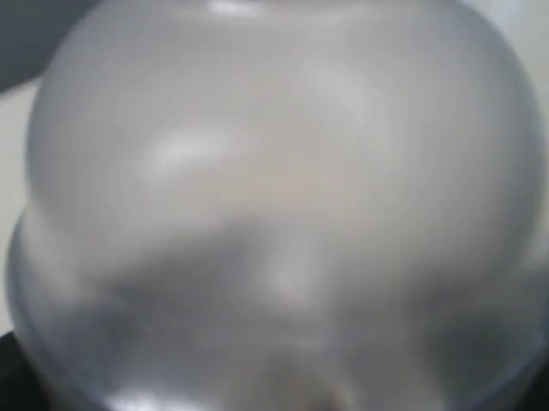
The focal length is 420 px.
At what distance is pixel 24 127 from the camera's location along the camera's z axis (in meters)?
0.46
